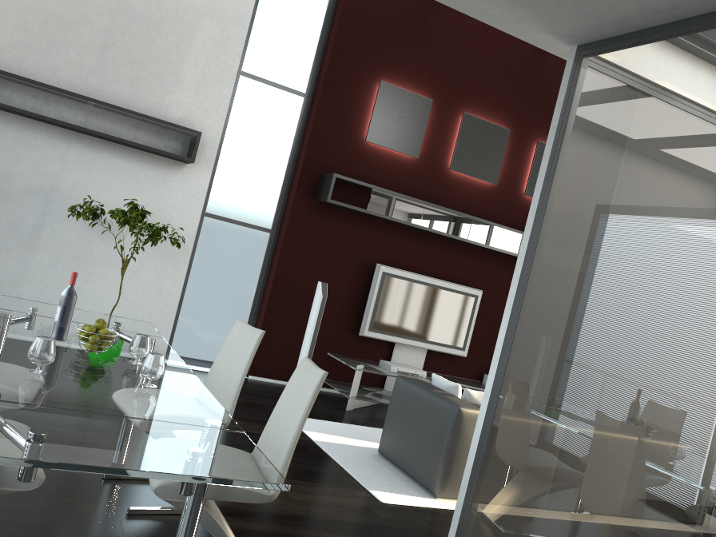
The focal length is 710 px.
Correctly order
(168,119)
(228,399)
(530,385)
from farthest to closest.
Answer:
(168,119)
(228,399)
(530,385)

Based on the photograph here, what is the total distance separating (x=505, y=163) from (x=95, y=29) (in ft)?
15.5

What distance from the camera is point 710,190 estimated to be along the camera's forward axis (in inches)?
101

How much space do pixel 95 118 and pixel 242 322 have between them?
3271 millimetres

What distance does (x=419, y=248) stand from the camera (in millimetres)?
8108

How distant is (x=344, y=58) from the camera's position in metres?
7.47

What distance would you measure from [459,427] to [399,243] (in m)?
3.43

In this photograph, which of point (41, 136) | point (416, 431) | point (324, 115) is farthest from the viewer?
point (324, 115)

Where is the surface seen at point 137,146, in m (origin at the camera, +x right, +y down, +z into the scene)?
(-2.01, -1.11, 6.41)

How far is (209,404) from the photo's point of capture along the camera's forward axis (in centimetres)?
282

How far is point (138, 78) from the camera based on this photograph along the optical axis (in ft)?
21.8

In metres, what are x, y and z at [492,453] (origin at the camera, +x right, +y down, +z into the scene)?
(0.62, 0.86, 3.30)

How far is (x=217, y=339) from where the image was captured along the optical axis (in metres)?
7.45

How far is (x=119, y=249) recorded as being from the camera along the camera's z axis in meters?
6.73

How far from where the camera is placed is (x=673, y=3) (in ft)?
9.00

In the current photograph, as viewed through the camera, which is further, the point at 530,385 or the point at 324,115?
the point at 324,115

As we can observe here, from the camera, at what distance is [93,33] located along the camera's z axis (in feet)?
21.1

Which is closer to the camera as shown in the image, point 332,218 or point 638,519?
point 638,519

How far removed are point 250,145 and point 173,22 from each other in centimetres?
141

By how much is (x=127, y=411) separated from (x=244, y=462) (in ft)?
1.65

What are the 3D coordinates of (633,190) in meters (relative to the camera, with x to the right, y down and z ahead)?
(1.12, -0.32, 2.89)

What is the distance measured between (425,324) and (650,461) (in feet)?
18.0

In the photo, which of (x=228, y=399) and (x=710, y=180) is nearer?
(x=710, y=180)
